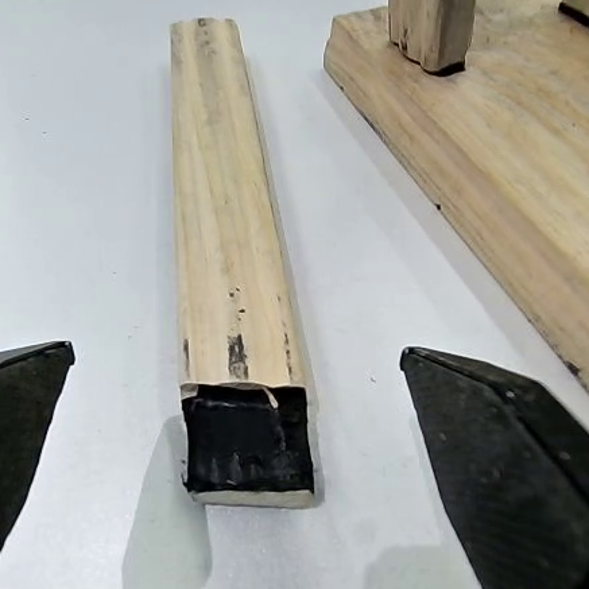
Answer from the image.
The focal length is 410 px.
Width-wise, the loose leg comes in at four centimetres.
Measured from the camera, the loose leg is thirteen centimetres away.
